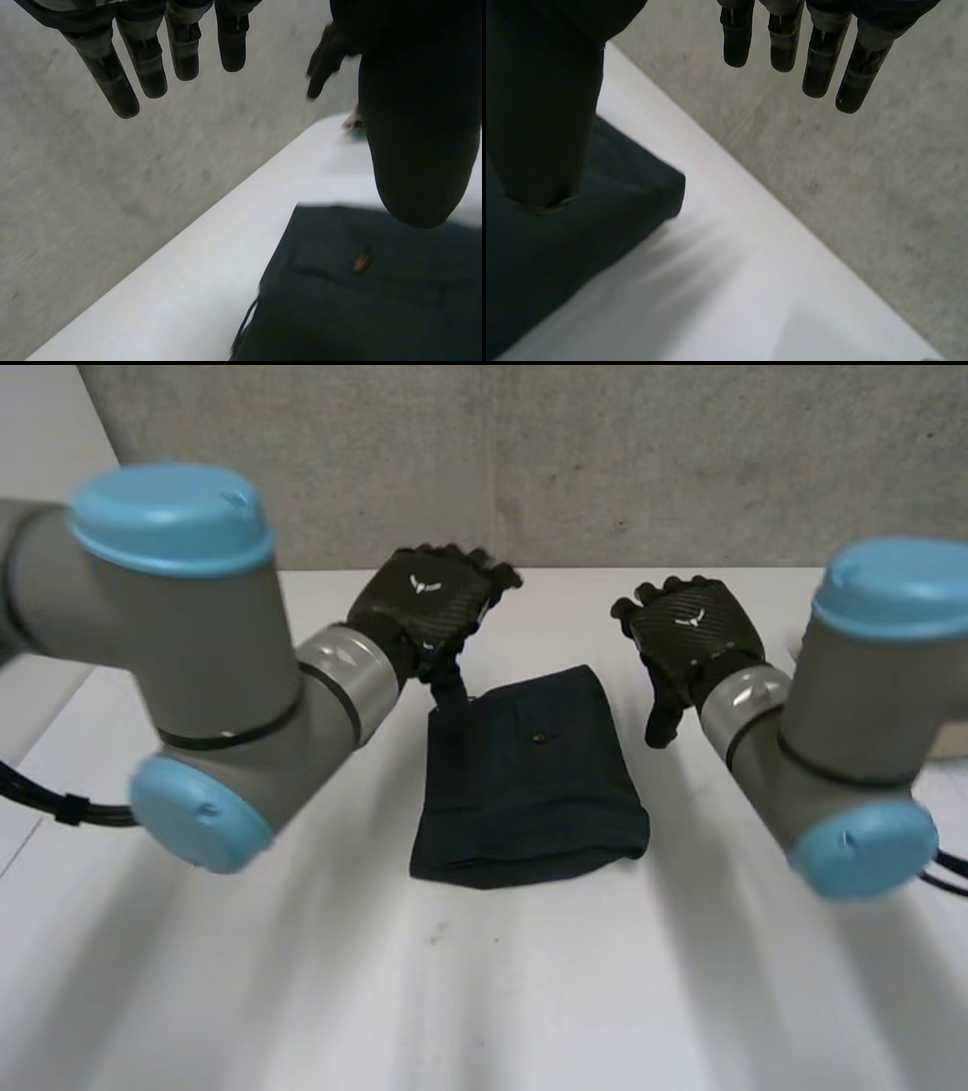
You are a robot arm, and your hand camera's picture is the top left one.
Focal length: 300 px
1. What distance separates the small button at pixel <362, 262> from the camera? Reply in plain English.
The depth of the small button at pixel <362, 262> is 0.318 m.
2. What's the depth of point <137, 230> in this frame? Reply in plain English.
The camera sees point <137, 230> at a depth of 0.614 m.
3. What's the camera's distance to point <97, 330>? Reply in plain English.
Point <97, 330> sits 0.464 m from the camera.
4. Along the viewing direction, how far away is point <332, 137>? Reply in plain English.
The photo places point <332, 137> at a depth of 0.723 m.
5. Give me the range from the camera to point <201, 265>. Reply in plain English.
The z-distance from the camera to point <201, 265> is 0.486 m.
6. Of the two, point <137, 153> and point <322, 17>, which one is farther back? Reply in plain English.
Of point <137, 153> and point <322, 17>, the one farther from the camera is point <322, 17>.
